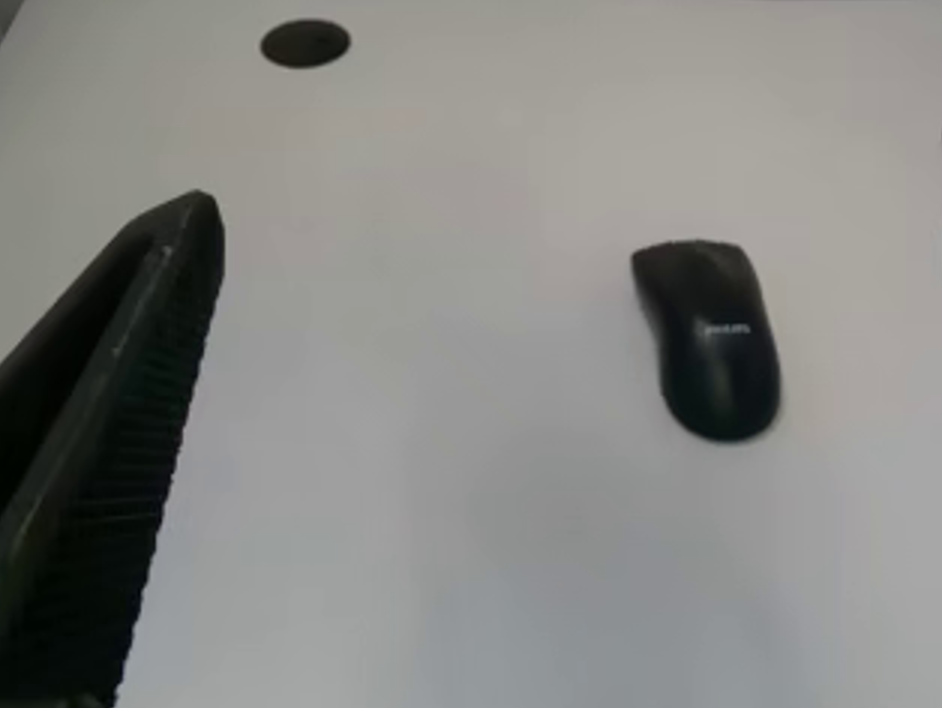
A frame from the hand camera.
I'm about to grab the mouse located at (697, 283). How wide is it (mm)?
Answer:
Side to side, the width of the mouse located at (697, 283) is about 51 mm.
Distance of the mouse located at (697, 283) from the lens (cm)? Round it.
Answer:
The mouse located at (697, 283) lies at roughly 45 cm from the camera.
